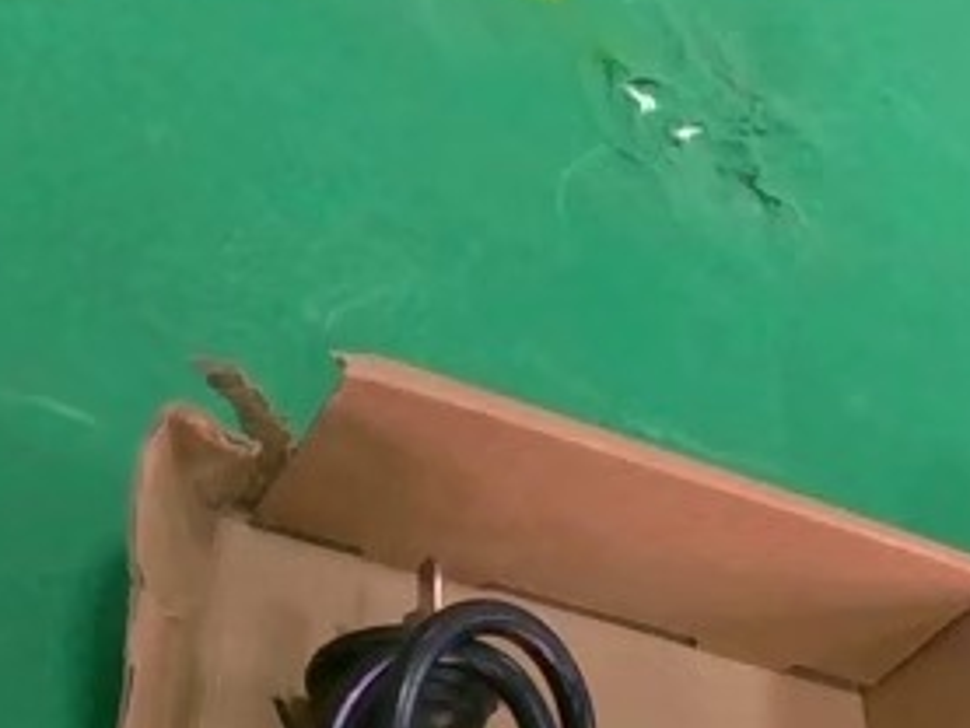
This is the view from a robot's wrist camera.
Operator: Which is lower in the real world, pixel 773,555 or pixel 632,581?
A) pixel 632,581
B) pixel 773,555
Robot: A
